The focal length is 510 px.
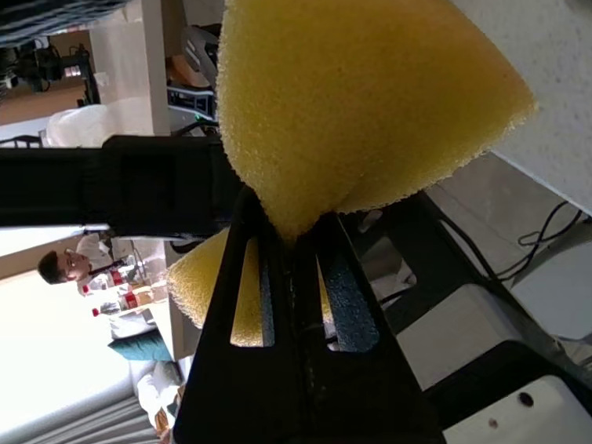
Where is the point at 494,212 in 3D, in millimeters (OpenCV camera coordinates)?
(517, -28, 1402)

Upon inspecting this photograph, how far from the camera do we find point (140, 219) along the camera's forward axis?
0.355m

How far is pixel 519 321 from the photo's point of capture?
41.3cm

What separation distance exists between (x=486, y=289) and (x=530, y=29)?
0.662ft

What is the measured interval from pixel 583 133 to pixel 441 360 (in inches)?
8.40

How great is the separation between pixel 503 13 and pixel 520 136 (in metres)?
0.074

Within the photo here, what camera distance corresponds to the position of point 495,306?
1.347 feet

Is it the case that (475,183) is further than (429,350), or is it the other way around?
(475,183)

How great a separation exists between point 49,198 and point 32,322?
3.587 metres

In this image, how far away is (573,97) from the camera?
0.294 metres

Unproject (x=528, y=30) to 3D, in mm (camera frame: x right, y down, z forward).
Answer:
(132, -110, 304)

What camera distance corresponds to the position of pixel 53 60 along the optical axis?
6.168ft

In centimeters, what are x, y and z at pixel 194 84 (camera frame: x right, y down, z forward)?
(-53.2, -72.1, 256.6)

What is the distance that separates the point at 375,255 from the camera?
489 millimetres

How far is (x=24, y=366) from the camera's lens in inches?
139.90

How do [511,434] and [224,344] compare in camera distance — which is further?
[511,434]

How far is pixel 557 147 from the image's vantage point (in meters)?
0.310

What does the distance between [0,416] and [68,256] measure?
61.51 inches

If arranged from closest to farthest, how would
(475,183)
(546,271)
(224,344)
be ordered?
(224,344) < (546,271) < (475,183)

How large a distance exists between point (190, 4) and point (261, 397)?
312.0 centimetres

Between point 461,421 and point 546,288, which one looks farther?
point 546,288

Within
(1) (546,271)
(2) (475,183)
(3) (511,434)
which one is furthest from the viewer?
(2) (475,183)

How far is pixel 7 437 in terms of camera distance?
379.4 cm
